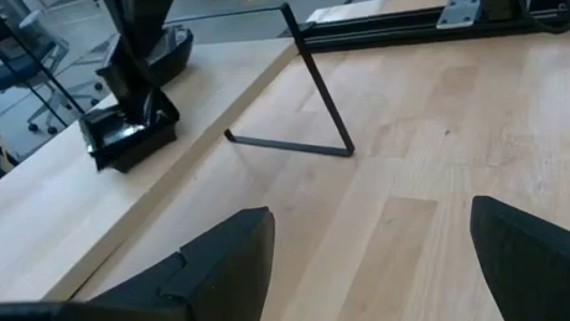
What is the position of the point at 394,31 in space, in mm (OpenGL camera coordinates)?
(166, 194, -582)

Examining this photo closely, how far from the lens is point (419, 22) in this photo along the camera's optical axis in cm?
57.4

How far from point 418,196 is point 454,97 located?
15.1 centimetres

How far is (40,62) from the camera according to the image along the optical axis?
2.954 metres

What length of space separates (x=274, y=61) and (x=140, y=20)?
108mm

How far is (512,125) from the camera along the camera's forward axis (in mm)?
372

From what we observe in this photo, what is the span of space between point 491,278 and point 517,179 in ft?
0.920

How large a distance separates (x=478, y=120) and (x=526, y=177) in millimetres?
93

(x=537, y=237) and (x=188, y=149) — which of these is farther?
(x=188, y=149)

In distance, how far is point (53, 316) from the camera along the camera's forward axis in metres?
0.039

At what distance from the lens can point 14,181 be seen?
0.364 m

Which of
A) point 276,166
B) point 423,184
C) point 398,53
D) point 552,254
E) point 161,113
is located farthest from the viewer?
point 398,53

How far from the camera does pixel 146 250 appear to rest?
470 mm

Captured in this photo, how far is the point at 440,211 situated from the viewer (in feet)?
1.109

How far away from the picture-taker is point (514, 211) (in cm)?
8.8

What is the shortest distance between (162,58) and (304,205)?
19.5cm

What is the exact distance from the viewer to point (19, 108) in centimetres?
342.0

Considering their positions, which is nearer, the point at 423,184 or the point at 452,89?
the point at 423,184

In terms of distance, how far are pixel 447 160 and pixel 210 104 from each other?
22.7cm

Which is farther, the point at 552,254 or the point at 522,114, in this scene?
the point at 522,114

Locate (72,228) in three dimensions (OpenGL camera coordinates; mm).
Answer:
(-132, -42, -270)

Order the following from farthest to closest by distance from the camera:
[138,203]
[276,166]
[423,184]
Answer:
[276,166] > [423,184] > [138,203]

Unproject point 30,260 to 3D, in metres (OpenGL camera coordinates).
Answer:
(-0.153, -0.060, -0.263)
